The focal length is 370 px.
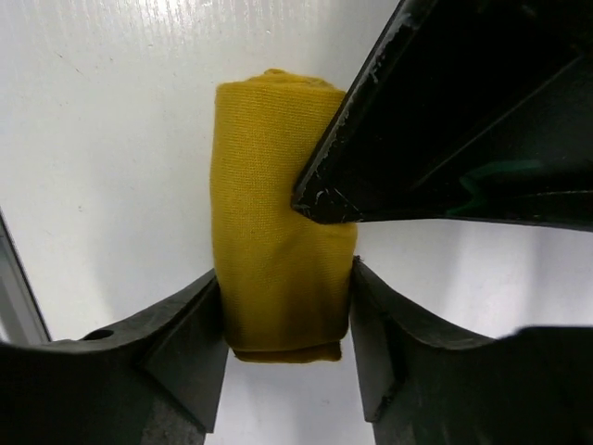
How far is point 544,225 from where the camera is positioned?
0.258 feet

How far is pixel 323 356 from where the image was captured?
0.124 metres

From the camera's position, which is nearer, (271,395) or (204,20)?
(204,20)

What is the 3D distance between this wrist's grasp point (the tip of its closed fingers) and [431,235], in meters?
0.060

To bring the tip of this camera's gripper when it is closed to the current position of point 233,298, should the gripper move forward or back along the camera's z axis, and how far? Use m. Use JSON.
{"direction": "back", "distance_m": 0.037}

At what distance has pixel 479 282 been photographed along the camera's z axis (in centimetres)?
16.4

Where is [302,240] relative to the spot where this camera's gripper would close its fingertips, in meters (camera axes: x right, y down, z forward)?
(0.005, -0.012, -0.039)

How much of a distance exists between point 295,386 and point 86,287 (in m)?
0.104

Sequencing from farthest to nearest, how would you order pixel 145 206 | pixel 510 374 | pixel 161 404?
pixel 145 206 > pixel 161 404 > pixel 510 374

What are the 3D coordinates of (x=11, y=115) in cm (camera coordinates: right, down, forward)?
(-9.9, -3.6, 12.2)

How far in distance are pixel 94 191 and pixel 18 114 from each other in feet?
0.112

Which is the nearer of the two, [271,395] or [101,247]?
[101,247]

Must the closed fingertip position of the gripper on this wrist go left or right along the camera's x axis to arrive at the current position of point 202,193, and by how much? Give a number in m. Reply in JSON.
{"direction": "left", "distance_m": 0.033}

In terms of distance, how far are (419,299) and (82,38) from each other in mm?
163

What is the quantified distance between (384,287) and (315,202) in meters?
0.033

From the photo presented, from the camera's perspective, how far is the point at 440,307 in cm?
16.7

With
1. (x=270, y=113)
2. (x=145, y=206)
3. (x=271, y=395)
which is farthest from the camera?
(x=271, y=395)

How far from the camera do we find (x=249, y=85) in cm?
9.4

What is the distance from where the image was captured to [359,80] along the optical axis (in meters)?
0.071

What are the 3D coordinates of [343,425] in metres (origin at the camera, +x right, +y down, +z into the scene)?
(0.021, 0.108, 0.191)

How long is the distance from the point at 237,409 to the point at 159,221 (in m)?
0.104

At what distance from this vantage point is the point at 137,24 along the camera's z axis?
11.6cm

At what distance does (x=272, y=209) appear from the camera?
103mm

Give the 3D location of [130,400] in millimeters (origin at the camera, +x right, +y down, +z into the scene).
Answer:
(-29, 30, 60)

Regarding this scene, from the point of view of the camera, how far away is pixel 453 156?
7.9cm

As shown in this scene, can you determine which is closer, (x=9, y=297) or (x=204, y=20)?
(x=204, y=20)

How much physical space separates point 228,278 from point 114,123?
6.9cm
